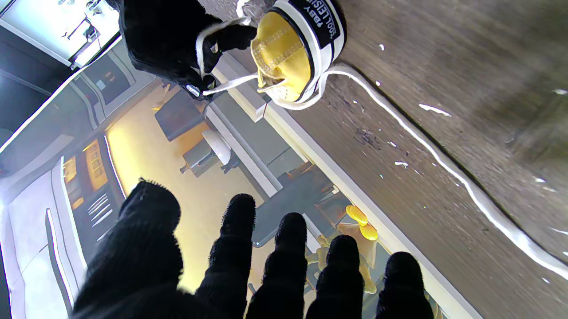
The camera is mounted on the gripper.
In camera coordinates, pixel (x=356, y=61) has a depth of 8.5 inches.
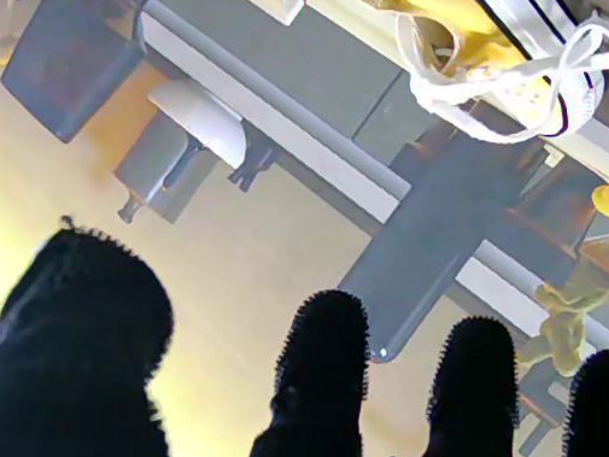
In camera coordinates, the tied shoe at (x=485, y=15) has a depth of 12.6 inches.
